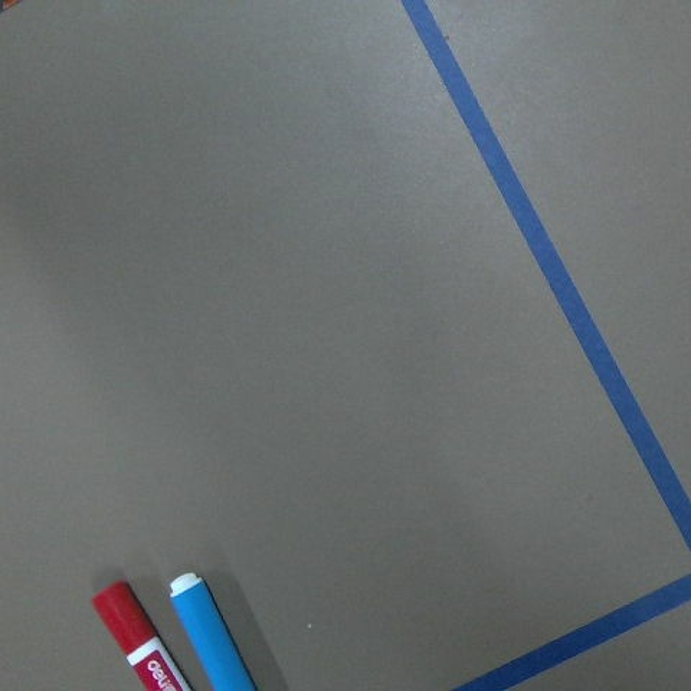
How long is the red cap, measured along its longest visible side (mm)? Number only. 30
